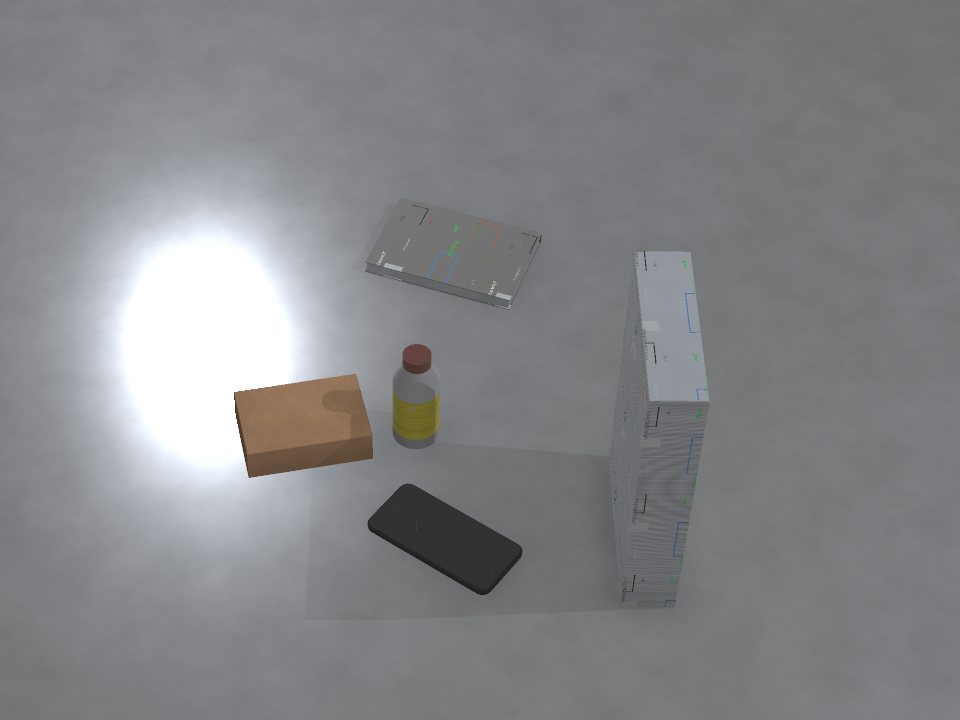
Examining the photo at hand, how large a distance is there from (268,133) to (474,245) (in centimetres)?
32.4

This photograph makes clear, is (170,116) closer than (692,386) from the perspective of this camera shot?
No

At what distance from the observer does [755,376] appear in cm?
227.9

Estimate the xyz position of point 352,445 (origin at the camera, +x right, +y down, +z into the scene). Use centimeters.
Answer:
(-13.2, 8.8, 215.5)

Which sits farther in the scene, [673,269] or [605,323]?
[605,323]

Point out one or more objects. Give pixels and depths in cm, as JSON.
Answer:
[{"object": "box", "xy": [657, 427], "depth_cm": 186.4}, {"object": "bottle", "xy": [416, 399], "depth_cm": 213.4}]

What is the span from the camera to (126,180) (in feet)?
8.088

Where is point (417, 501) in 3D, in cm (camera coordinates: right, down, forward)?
(-6.4, 14.5, 213.0)

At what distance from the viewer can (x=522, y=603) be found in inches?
80.92

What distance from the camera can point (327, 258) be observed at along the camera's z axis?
2385 mm

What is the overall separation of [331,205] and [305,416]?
1.215 ft

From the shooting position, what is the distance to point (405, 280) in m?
2.362

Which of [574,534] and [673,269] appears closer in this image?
[673,269]

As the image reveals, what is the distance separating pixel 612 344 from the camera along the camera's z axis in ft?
7.565

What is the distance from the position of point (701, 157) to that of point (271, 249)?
54.0 centimetres

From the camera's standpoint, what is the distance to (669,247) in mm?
2417

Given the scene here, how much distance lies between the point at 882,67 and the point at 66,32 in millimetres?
1042

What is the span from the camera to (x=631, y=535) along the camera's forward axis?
1.975 meters
